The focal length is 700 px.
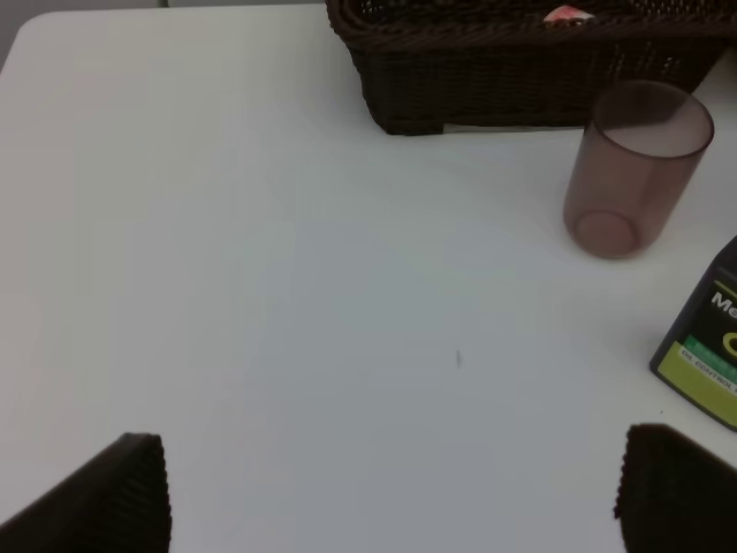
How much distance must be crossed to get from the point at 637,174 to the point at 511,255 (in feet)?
0.33

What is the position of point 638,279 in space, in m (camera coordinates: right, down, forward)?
(0.180, 0.006, 0.468)

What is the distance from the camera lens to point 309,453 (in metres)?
0.39

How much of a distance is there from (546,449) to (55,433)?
0.900 ft

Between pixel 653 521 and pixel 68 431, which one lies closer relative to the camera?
pixel 653 521

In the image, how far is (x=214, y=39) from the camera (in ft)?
2.16

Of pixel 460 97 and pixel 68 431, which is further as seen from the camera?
pixel 460 97

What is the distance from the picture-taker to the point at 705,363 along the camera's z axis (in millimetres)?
378

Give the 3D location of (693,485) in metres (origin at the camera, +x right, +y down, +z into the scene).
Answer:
(0.044, 0.029, 0.095)

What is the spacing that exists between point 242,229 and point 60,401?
0.16 meters

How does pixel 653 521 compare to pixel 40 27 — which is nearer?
pixel 653 521

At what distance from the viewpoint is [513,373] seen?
421 mm

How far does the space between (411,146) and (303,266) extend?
0.15m

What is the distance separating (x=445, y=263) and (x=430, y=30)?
0.513ft

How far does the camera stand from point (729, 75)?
61.3 cm

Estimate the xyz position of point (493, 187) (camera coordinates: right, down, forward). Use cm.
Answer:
(9.5, -6.2, 52.7)

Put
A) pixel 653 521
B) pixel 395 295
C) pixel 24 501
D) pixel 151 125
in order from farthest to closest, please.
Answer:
1. pixel 151 125
2. pixel 395 295
3. pixel 24 501
4. pixel 653 521

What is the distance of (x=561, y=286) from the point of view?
1.524ft

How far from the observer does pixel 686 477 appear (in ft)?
0.32

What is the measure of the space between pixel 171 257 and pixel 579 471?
11.58 inches

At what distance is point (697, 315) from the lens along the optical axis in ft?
1.20

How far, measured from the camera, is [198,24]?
2.215 ft

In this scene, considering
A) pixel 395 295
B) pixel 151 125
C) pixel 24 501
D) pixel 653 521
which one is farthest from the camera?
pixel 151 125
